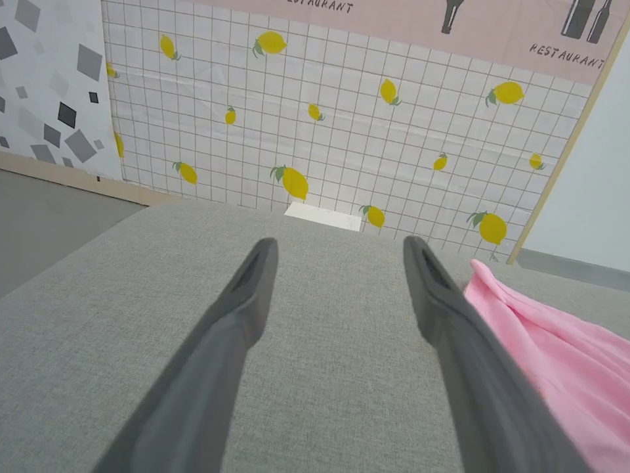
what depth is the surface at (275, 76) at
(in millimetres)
812 mm
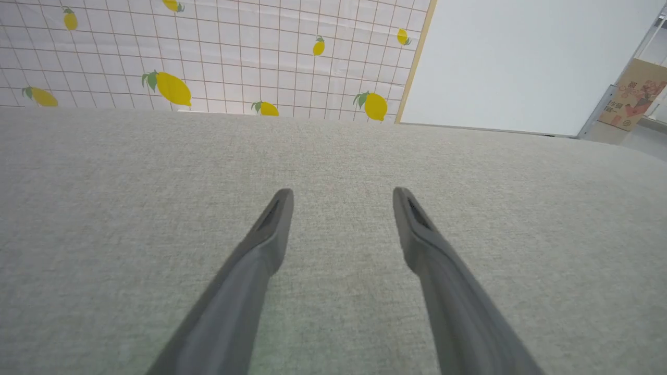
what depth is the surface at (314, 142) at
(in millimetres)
238 mm
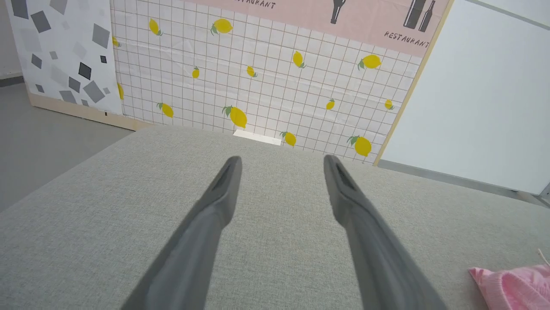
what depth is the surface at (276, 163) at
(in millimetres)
393 mm
